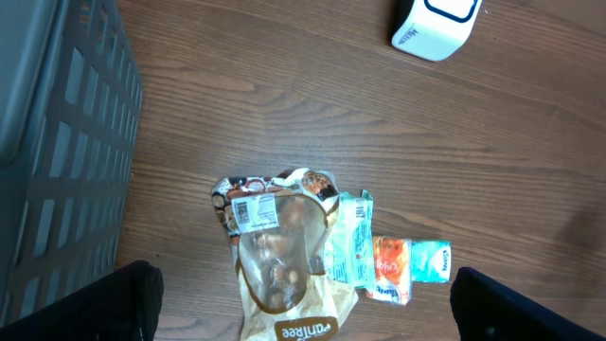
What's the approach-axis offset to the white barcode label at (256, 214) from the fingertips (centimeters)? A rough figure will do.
Approx. 21 cm

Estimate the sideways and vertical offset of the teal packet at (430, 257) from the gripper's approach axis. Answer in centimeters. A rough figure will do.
Right 16 cm, then down 20 cm

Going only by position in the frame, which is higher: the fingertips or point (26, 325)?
The fingertips

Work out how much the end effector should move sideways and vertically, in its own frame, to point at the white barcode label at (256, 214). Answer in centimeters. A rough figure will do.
Left 5 cm, then down 12 cm

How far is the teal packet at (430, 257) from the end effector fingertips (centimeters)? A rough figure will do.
Approx. 36 cm

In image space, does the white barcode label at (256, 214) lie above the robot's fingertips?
Yes

